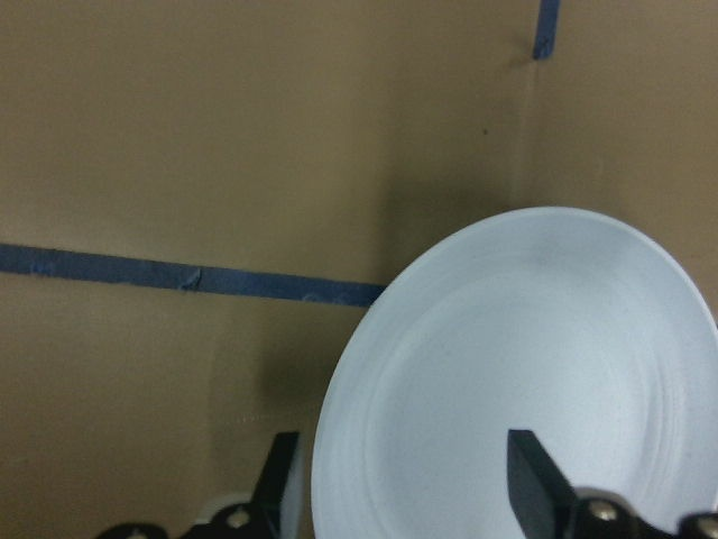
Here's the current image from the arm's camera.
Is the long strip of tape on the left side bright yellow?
No, it's dark blue.
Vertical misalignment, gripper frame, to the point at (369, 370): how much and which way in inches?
up by 0.5 inches
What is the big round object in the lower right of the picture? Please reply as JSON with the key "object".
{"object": "plate"}
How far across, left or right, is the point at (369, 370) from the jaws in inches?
left by 0.4 inches
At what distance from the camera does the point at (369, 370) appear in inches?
8.3 inches
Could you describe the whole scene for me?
A pale, round plate rests on a brown surface marked with strips of dark blue tape. Two dark gripper fingers reach in from the bottom edge, one beside the plate and the other over it.
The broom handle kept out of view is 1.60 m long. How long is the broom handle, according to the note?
1.60 m
